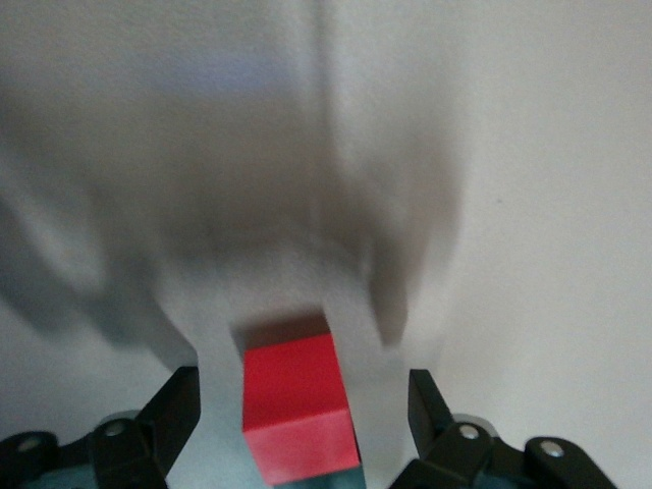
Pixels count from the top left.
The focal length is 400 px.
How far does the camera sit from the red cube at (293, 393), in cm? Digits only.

12.8

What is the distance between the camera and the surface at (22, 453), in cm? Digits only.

9.7

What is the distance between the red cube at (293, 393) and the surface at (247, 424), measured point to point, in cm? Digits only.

1.7

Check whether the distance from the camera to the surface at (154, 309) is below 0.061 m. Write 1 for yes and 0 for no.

0

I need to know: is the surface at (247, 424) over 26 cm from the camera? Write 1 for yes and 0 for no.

0

